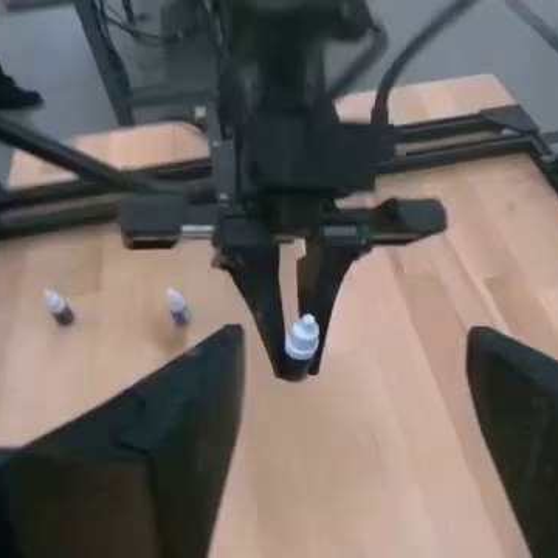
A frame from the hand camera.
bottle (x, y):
x=301, y=340
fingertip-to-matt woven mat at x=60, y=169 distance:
Can't see any matt woven mat
